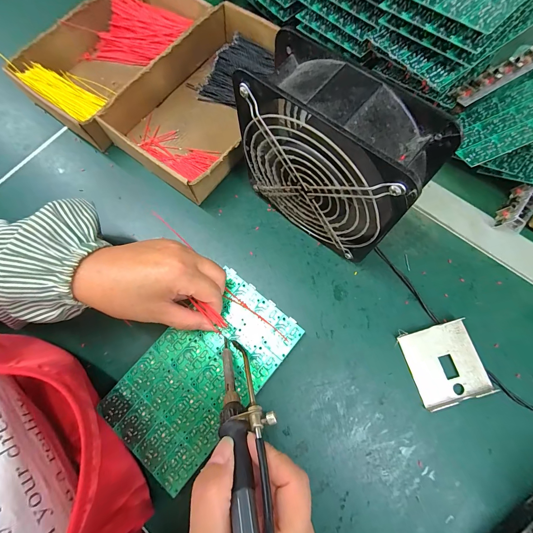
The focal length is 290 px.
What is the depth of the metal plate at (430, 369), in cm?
27.0
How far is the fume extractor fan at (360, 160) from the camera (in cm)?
25.0
